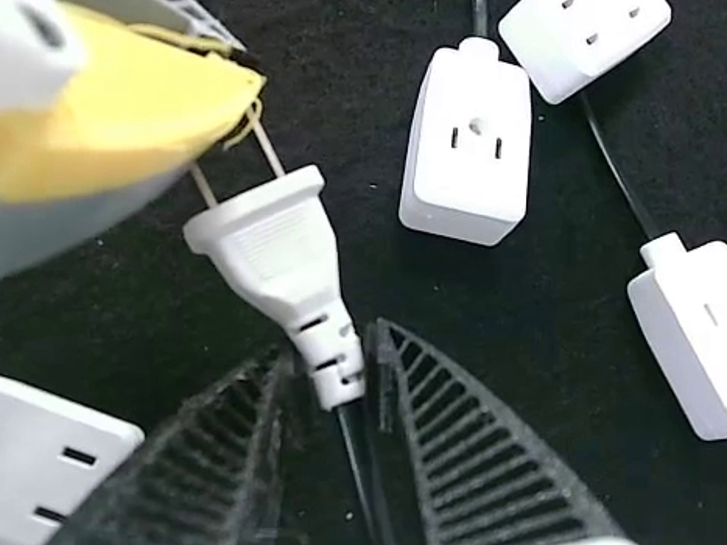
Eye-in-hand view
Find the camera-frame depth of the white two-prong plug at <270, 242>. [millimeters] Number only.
117

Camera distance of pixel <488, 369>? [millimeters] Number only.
184

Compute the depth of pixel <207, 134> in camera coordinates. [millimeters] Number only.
96

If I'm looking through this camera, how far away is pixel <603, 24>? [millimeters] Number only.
191

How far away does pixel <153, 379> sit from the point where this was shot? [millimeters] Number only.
167

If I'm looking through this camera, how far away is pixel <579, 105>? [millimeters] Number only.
210

